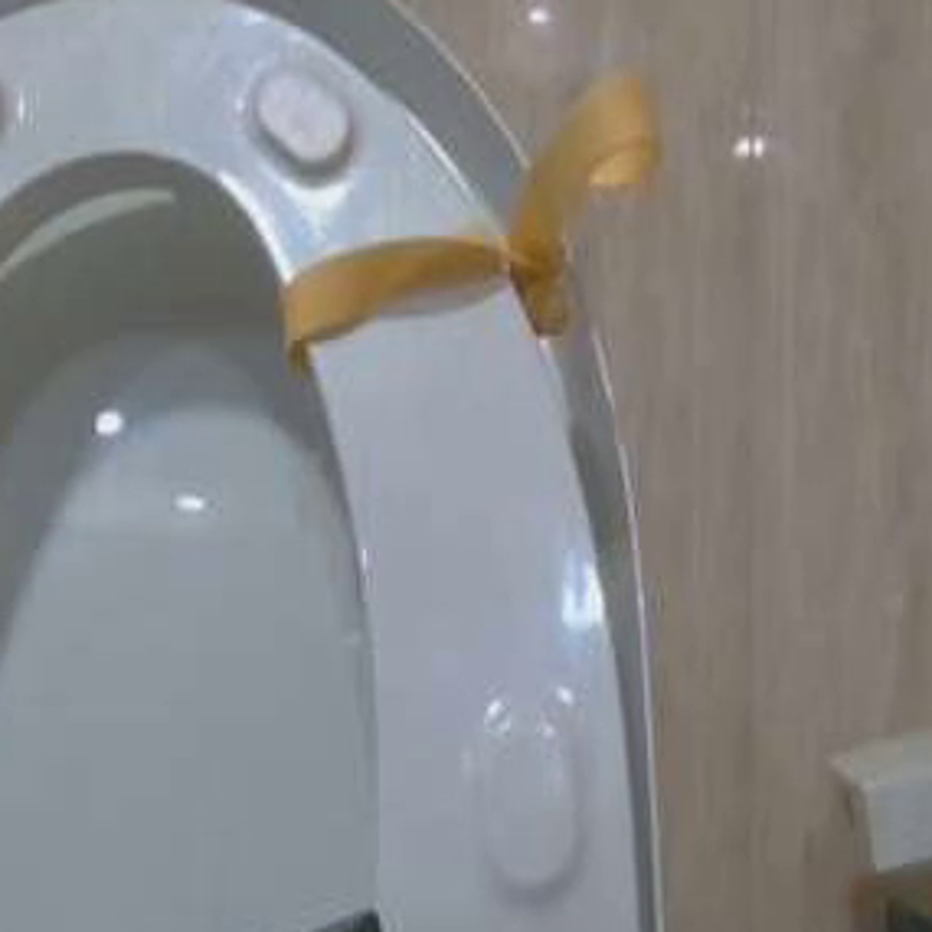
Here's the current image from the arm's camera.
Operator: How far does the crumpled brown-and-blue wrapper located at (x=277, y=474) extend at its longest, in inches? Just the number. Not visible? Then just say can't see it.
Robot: can't see it
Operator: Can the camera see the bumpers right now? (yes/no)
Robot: yes
